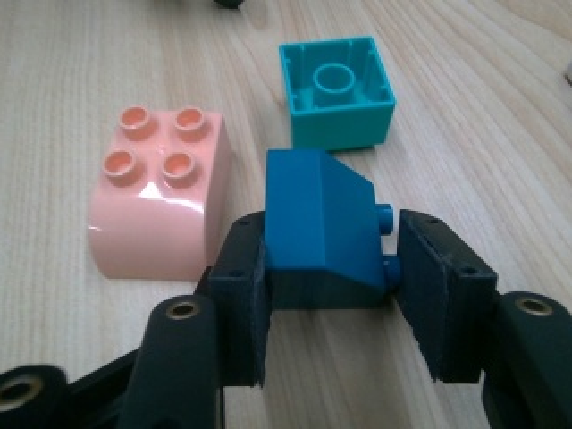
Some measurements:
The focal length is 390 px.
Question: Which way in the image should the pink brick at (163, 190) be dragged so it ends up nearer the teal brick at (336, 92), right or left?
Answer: right

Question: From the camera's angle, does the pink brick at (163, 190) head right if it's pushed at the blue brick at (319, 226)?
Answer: yes

